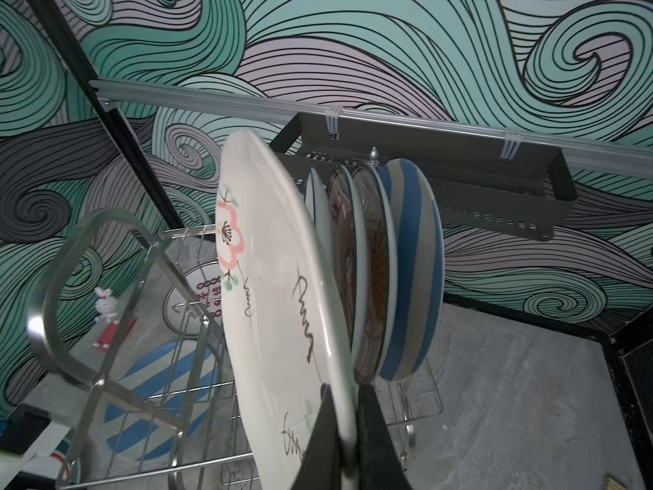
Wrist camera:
- Depth to the cream plate located at (x=276, y=305), please. Measure in m. Reply in plain English.
- The camera is separated from the cream plate located at (x=276, y=305) by 0.171m.
- Pixel (x=405, y=162) vs pixel (x=102, y=291): is the first one farther from the camera? True or false?
- False
- For this image, determine the depth of the dish rack located at (x=45, y=293). Measure in m. Reply in plain English.
- The estimated depth of the dish rack located at (x=45, y=293) from the camera is 0.234m.
- Tell me the distance between the cream plate located at (x=276, y=305) and the dish rack located at (x=45, y=293). Measure in m. Reply in plain English.
- The real-world distance between the cream plate located at (x=276, y=305) and the dish rack located at (x=45, y=293) is approximately 0.199m.
- So how far away from us is pixel (x=518, y=184) in this picture? Measure in m. Reply in plain English.
- Pixel (x=518, y=184) is at a depth of 0.397m.
- Distance between pixel (x=102, y=291) and pixel (x=105, y=65) please
Measure in m. Reply in plain English.
- Pixel (x=105, y=65) lies at a distance from pixel (x=102, y=291) of about 0.435m.
